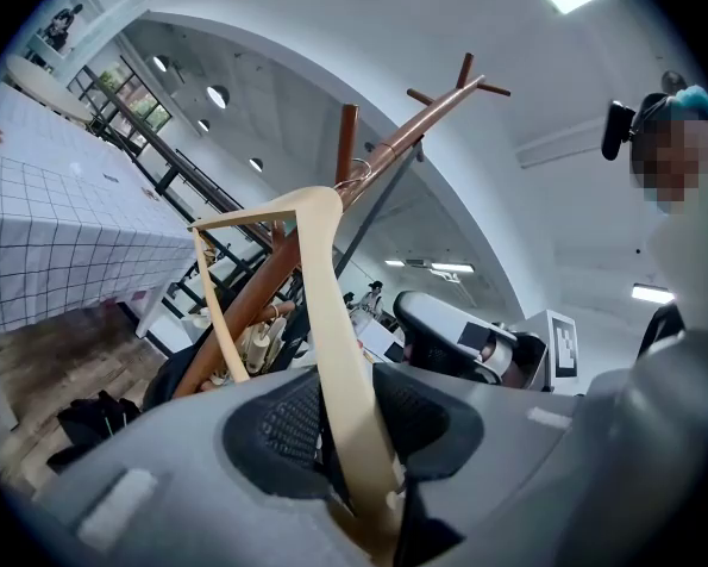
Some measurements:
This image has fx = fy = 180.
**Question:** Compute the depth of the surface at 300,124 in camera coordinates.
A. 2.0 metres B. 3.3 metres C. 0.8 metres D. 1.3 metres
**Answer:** B

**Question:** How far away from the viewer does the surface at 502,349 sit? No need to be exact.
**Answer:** 0.1 metres

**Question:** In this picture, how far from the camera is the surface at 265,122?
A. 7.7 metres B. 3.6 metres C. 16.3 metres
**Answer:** B

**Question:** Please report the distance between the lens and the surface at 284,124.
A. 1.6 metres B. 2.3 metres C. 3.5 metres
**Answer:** C

